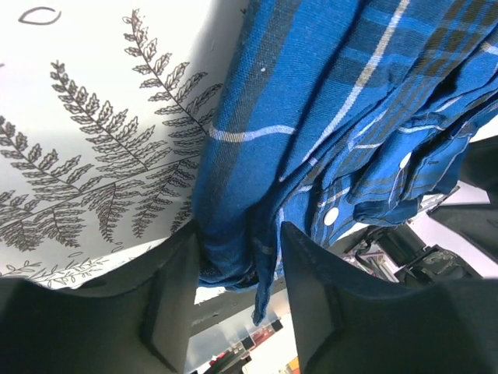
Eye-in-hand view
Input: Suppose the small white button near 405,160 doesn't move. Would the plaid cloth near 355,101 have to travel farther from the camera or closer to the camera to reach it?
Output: farther
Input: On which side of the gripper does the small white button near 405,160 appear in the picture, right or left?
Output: right
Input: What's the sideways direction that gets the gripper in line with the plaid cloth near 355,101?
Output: right
